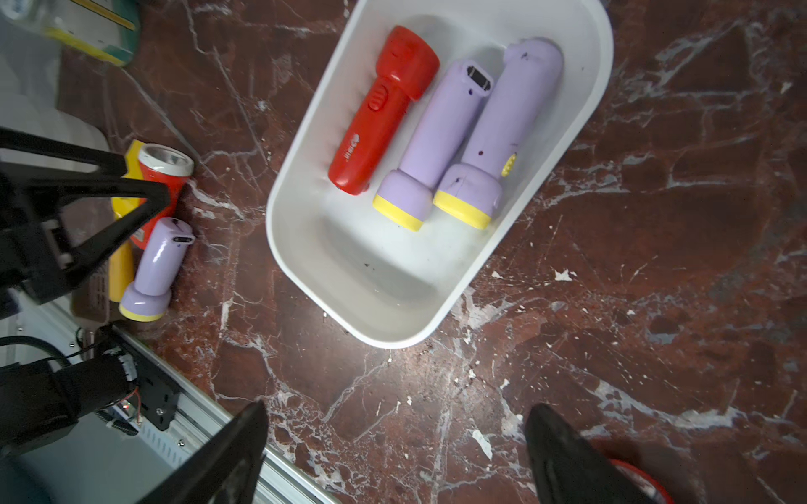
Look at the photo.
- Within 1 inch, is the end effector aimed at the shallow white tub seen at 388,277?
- no
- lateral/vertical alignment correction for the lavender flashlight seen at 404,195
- right: 0.3 inches, then up: 1.1 inches
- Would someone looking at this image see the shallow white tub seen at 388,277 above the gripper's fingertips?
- yes
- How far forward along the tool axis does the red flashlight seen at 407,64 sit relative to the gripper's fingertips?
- 7.1 inches
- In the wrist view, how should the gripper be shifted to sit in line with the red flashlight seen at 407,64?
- right: 0.3 inches, then up: 4.4 inches
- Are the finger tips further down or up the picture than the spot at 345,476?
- up
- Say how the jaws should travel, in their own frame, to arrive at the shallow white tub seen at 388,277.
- left: 0.3 inches, then down: 2.1 inches, then forward: 6.8 inches
